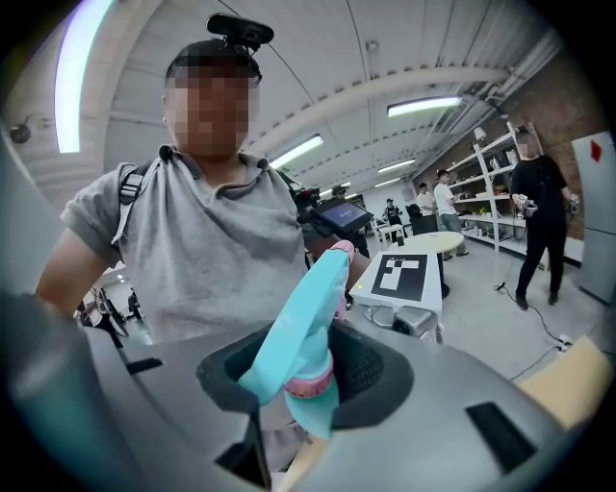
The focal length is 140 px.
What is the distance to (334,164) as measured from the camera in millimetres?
3428

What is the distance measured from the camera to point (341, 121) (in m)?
1.87

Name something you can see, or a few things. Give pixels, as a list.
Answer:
- pink collar (311, 381)

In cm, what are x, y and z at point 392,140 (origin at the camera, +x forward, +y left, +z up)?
(267.7, -199.5, 259.0)

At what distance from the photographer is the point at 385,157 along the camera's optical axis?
3546mm

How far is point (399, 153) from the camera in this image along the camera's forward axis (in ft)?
11.20

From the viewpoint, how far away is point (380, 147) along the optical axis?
295.6 cm

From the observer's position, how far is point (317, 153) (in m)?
2.73

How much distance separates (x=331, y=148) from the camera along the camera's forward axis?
104.42 inches

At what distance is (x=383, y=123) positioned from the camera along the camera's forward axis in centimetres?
200.9
